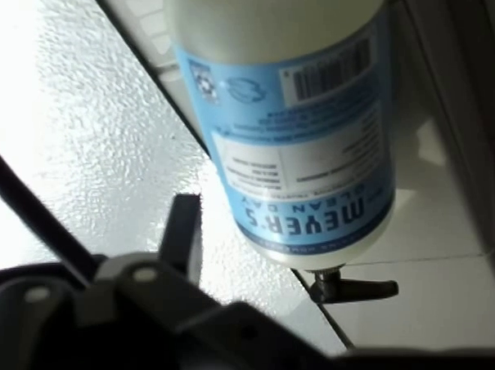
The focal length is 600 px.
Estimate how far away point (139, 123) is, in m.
0.287
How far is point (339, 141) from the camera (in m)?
0.181
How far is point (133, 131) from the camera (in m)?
0.291
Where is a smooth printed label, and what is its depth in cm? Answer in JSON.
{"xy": [294, 113], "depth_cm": 17.0}
